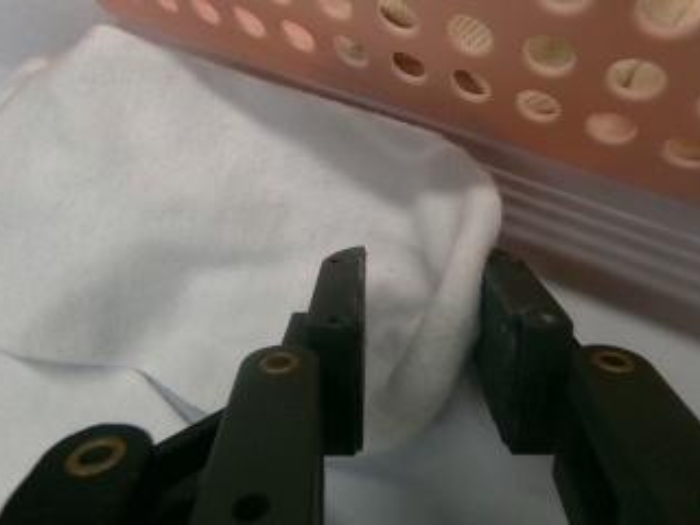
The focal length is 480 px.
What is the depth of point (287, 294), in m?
0.100
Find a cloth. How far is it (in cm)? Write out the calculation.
Location: (149, 187)
Edge pixels: (156, 386), (256, 81)
Span in pixels = √((256 − 156)² + (386 − 81)²) = 321 px
True span ≈ 7.3 cm
Depth = focal length × true span ÷ span in pixels = 480 × 7.3 ÷ 321 = 10.9 cm
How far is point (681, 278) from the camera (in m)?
0.106
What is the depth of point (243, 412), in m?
0.060
